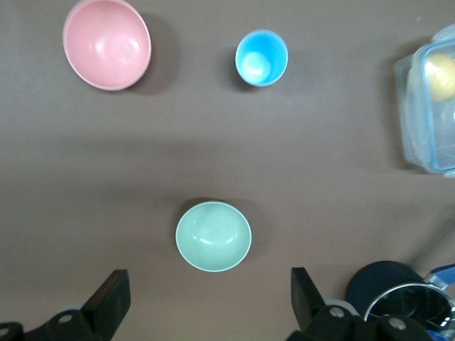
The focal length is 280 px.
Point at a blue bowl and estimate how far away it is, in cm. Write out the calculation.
Position in the image: (261, 55)
Opposite edges: (261, 30), (261, 86)
Apparent size = 86 - 30 = 56 px
Physical size ~ 8.5 cm
Depth = focal length * physical size / apparent size = 280 * 8.5 / 56 = 42.5 cm
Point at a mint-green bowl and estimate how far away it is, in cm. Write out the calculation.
Position in the image: (214, 231)
Opposite edges: (175, 236), (251, 236)
Apparent size = 251 - 175 = 76 px
Physical size ~ 13.9 cm
Depth = focal length * physical size / apparent size = 280 * 13.9 / 76 = 51.2 cm
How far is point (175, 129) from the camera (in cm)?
50.2
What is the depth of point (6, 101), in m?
0.493
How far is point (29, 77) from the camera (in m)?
0.485
